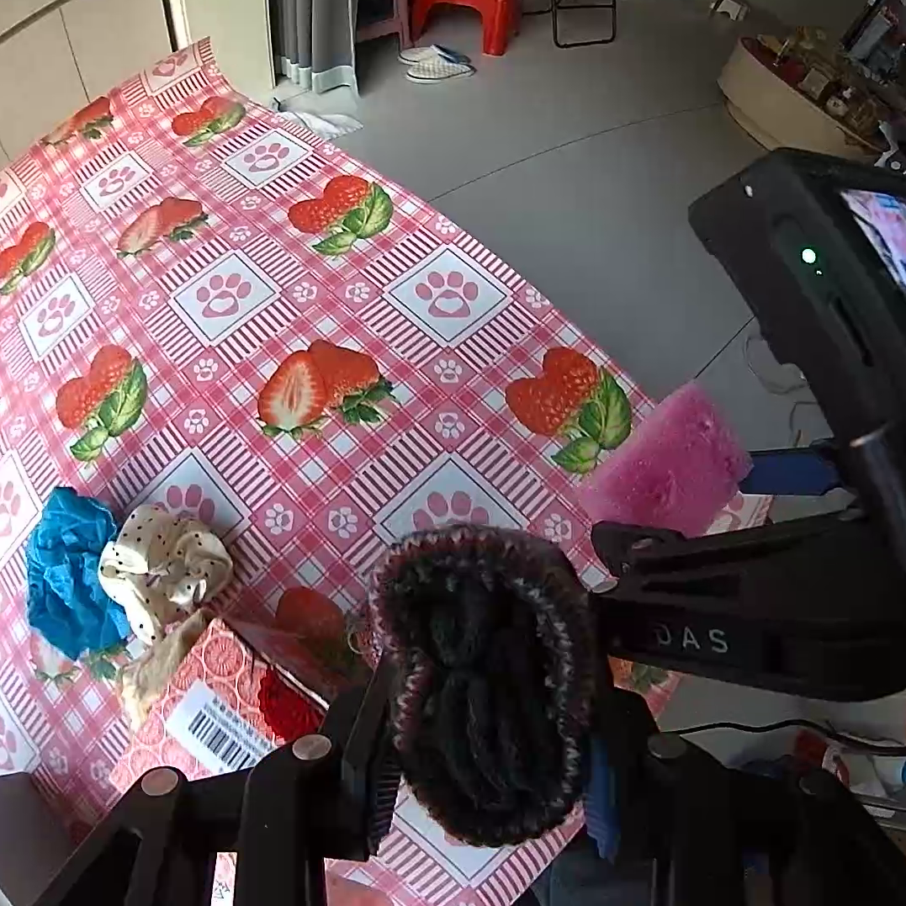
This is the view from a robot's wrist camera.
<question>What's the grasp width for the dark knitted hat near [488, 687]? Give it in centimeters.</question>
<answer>About 3.6 centimeters</answer>
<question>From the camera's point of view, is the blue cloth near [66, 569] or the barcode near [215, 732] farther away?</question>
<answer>The blue cloth</answer>
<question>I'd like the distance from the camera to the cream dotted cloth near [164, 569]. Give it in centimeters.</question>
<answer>About 24.6 centimeters</answer>
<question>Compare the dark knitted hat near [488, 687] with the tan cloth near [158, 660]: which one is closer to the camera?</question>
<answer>The dark knitted hat</answer>
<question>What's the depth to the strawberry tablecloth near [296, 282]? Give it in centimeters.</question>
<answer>About 34.7 centimeters</answer>
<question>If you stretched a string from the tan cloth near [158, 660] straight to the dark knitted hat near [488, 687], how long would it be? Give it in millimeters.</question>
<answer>About 218 millimeters</answer>
